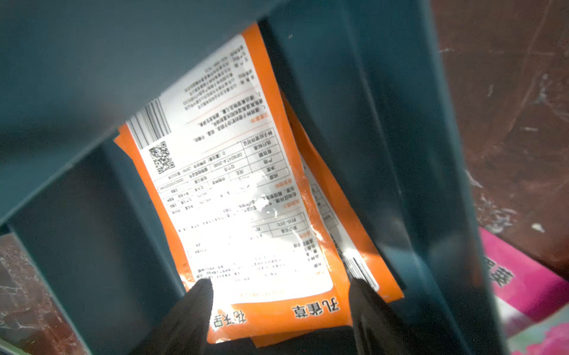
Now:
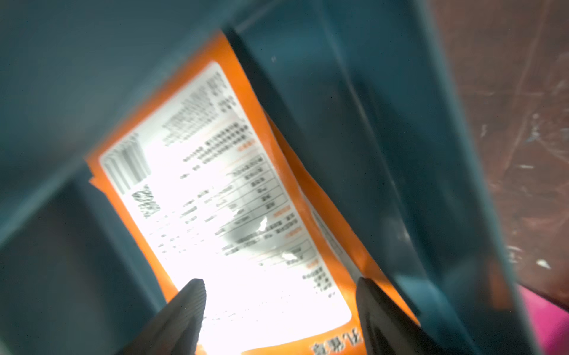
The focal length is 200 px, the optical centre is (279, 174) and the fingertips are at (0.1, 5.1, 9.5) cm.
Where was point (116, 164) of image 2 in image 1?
[138, 120]
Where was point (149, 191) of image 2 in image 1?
[165, 148]
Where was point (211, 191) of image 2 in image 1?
[221, 156]
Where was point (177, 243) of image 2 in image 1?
[185, 199]
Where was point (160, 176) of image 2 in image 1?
[177, 136]
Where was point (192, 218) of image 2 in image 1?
[201, 178]
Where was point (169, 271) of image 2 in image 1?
[175, 223]
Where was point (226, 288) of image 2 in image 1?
[225, 244]
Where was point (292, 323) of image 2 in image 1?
[282, 284]
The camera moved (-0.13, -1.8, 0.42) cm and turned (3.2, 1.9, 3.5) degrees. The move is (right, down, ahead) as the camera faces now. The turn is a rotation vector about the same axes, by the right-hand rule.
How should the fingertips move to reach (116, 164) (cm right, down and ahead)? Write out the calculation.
Same point in image 1: (138, 120)
Lens distortion: small, but non-square pixels can throw off triangulation
Depth ~ 11.5 cm
Right of the camera = (x - centre x) * depth / focal length = (116 - 279) * 11.5 / 200 = -9.4 cm
Down from the camera = (y - centre y) * depth / focal length = (164 - 174) * 11.5 / 200 = -0.6 cm
From the fingertips = (right, down, depth) - fingertips = (-9.4, -0.6, 11.5) - (0.1, 5.1, 9.5) = (-9.5, -5.7, 2.0) cm
Between the fingers? no
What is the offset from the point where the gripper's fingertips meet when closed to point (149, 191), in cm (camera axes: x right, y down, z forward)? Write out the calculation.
Same point in image 1: (165, 148)
Lens distortion: small, but non-square pixels can throw off triangulation
Depth ~ 11.5 cm
Right of the camera = (x - centre x) * depth / focal length = (149 - 279) * 11.5 / 200 = -7.5 cm
Down from the camera = (y - centre y) * depth / focal length = (191 - 174) * 11.5 / 200 = 1.0 cm
From the fingertips = (right, down, depth) - fingertips = (-7.5, 1.0, 11.5) - (0.1, 5.1, 9.5) = (-7.6, -4.1, 2.0) cm
Between the fingers? no
